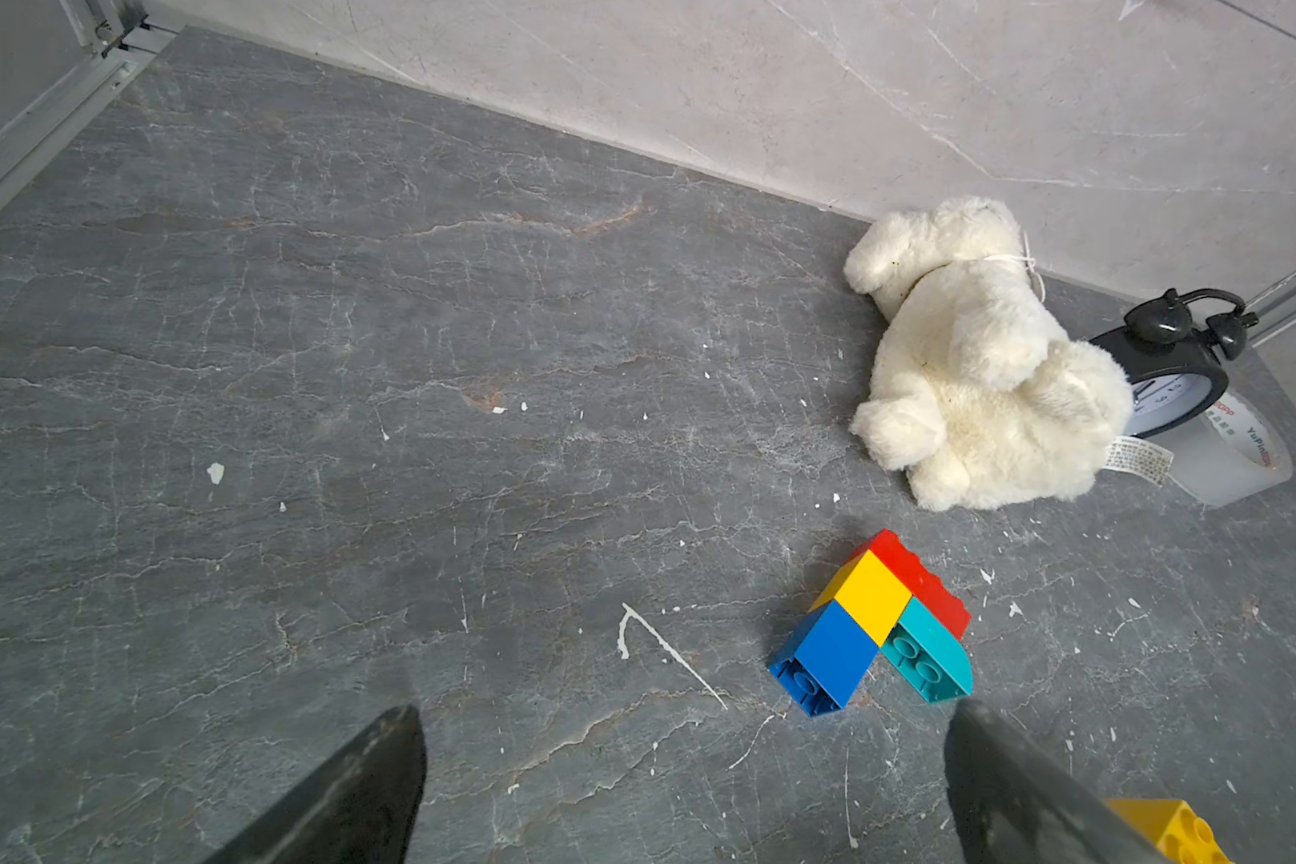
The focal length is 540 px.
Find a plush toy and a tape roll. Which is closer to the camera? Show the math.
Plush toy: pixel (998, 410), depth ≈ 33.5 cm
Tape roll: pixel (1227, 447), depth ≈ 43.5 cm
Compare the depths: 33.5 < 43.5
Answer: plush toy
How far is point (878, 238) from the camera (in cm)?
41.8
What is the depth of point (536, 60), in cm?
44.6
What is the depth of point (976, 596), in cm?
34.4
